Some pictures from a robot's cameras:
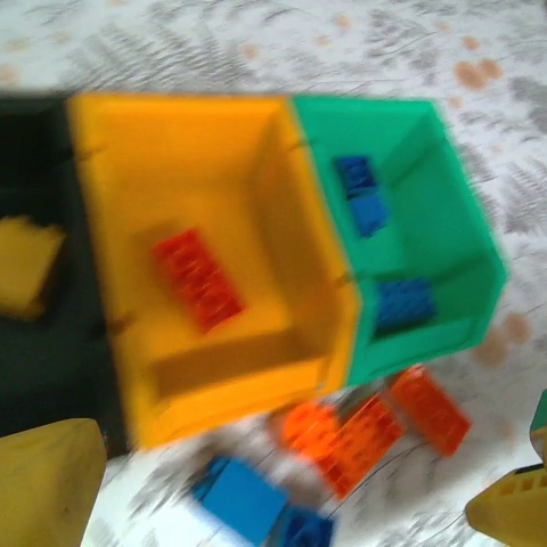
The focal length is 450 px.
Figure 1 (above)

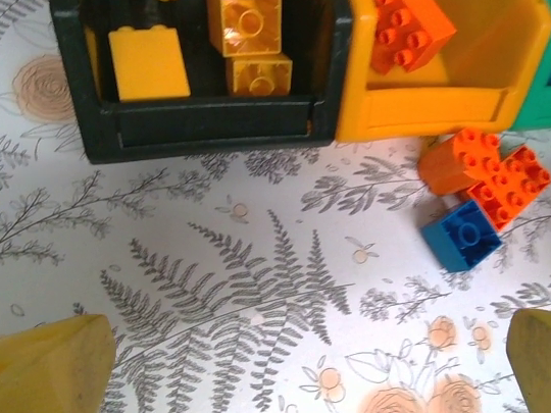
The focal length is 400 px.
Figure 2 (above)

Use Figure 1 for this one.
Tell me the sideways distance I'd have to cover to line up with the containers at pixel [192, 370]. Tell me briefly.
For the containers at pixel [192, 370]: 0.077m left.
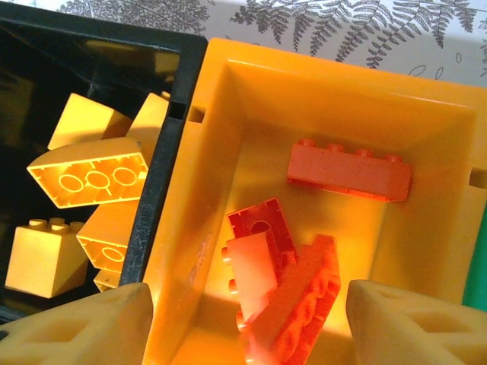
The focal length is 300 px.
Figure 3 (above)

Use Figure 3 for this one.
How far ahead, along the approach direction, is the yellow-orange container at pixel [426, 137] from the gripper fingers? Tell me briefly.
About 0.062m along the axis.
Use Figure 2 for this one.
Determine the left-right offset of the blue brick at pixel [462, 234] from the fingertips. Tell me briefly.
Close to 0.092m right.
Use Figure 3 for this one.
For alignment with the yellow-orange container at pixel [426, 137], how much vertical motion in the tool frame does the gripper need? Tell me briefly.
Around 0.033m up, I think.
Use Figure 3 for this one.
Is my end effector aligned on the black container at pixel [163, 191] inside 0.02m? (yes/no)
No
